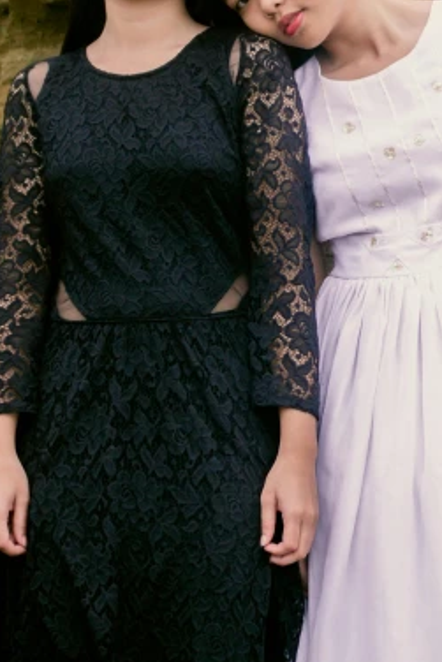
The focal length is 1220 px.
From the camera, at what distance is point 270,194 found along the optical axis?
240 centimetres

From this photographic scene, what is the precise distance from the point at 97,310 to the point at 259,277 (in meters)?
0.33

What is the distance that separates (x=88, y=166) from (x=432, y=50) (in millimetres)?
753

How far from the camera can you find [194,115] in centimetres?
244

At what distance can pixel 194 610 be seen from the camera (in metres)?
2.30

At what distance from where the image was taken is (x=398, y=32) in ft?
8.35

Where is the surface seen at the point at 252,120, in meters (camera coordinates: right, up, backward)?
(0.06, 0.42, -2.43)

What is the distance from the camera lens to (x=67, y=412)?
243 cm

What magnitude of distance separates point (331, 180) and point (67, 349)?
0.64m

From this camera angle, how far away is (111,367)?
7.92 feet

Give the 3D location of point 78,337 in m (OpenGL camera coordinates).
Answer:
(-0.28, -0.01, -2.48)

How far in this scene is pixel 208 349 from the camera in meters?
2.40

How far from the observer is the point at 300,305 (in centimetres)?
238

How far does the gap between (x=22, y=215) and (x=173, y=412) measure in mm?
534

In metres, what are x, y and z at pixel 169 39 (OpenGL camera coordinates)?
(-0.11, 0.61, -2.54)

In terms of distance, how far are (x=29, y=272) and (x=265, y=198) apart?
0.52 m

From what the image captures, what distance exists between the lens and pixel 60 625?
2.37m

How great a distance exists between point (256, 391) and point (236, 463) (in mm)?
140
